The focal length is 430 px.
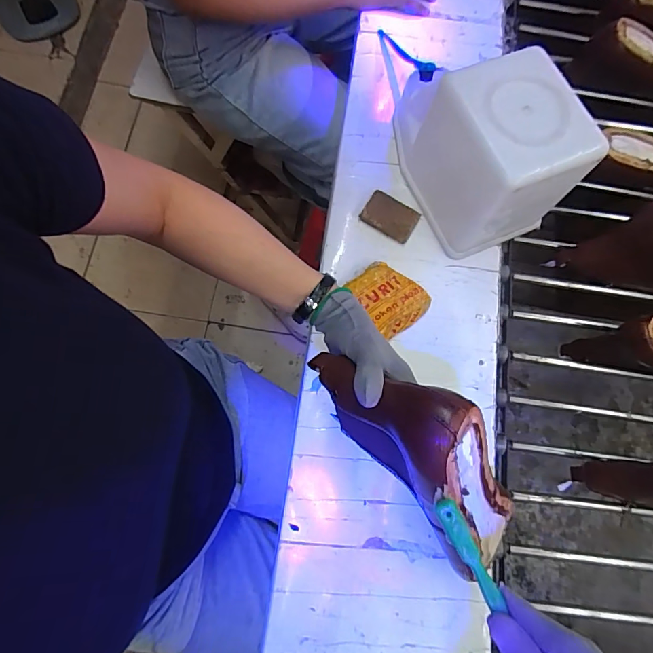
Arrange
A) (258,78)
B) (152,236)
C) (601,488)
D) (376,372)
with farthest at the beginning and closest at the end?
(258,78) → (601,488) → (152,236) → (376,372)

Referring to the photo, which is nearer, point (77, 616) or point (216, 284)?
point (77, 616)

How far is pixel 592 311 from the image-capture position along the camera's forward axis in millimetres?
596

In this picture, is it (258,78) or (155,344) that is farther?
(258,78)

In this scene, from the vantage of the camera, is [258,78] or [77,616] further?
[258,78]

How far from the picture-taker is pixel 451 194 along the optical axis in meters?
0.515

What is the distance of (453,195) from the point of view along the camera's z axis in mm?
512

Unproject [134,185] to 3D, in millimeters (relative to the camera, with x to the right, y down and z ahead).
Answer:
(-157, -116, 349)

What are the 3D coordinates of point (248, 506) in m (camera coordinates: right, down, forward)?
(-0.103, 0.237, 0.572)

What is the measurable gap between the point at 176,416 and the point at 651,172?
0.696 m

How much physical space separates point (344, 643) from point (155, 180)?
0.482m

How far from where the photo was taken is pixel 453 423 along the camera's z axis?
29.4cm

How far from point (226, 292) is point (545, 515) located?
101.0cm

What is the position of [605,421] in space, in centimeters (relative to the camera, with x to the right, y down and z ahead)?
(46.9, 15.9, 72.1)

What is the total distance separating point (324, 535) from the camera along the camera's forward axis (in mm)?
467

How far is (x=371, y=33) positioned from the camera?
0.656m

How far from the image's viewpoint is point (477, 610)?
453 millimetres

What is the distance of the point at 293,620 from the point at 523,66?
2.043ft

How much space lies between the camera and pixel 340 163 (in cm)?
58.9

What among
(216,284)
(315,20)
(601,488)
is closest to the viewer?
(601,488)

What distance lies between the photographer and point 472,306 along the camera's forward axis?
543 mm

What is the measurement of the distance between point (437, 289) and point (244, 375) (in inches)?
11.28

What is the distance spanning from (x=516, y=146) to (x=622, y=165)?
30.4 cm
